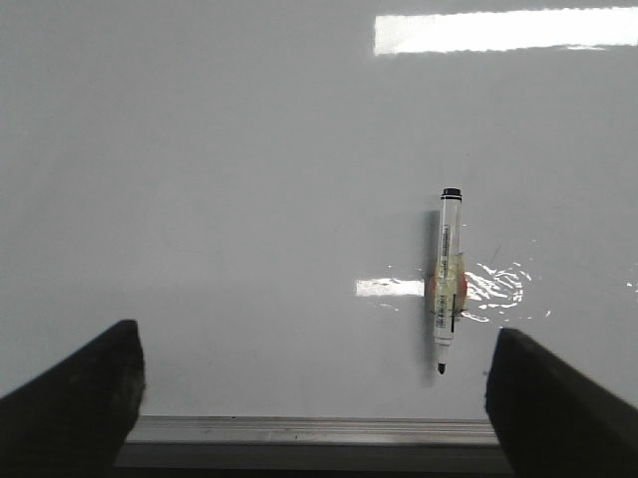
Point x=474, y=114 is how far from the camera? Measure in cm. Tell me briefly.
The camera's distance to point x=474, y=114 comes out to 41 centimetres.
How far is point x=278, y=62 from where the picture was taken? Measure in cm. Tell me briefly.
Point x=278, y=62 appears at a camera distance of 42 centimetres.
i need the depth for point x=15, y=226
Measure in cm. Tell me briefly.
The distance between the lens and point x=15, y=226 is 40 centimetres.
